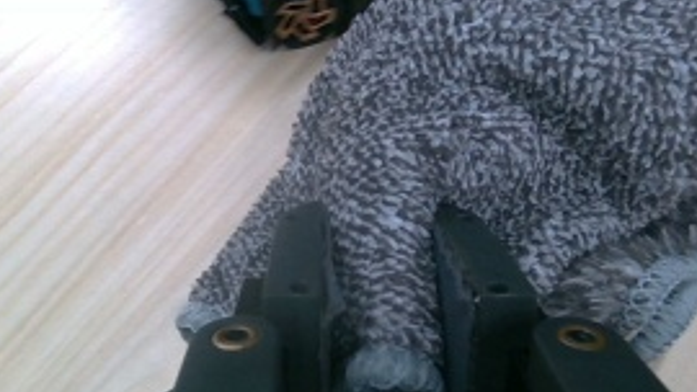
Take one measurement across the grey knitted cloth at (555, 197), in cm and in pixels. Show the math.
Physical size ≈ 8.2 cm
Endpoints: (367, 9), (686, 328)
Size in the image = √((686 - 367)² + (328 - 9)²) = 451 px
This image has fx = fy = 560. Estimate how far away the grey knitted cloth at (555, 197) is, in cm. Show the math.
Depth = focal length · physical size / size in the image = 560 · 8.2 / 451 = 10.2 cm
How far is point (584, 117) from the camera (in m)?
0.087
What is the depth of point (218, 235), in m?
0.142
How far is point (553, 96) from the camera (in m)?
0.087
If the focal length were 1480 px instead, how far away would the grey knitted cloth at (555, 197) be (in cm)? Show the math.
Depth = focal length · physical size / size in the image = 1480 · 8.2 / 451 = 26.9 cm
